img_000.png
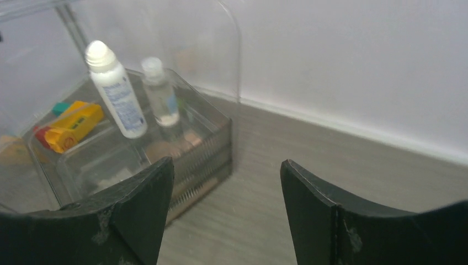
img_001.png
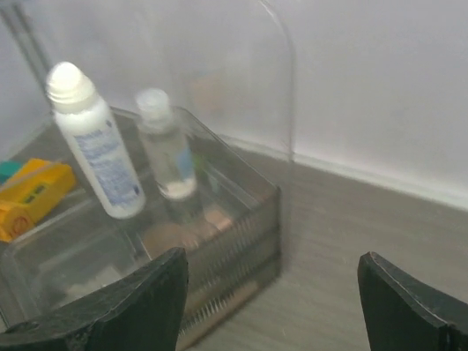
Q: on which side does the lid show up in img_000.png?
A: left
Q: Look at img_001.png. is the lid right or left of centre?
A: left
